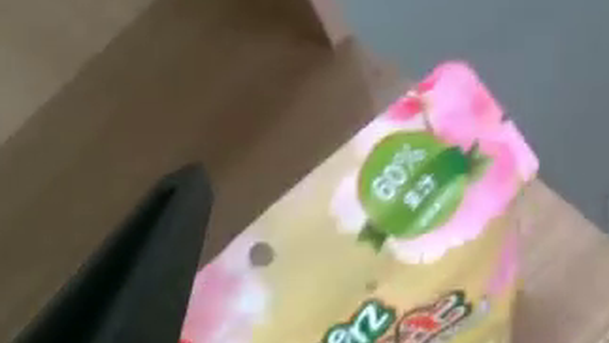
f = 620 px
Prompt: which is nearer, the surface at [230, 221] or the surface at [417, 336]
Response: The surface at [417, 336]

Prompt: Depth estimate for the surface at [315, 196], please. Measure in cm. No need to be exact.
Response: Roughly 19 cm

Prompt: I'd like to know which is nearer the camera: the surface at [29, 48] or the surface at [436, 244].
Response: The surface at [436, 244]

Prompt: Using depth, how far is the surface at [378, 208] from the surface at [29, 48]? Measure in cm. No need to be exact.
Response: Roughly 37 cm

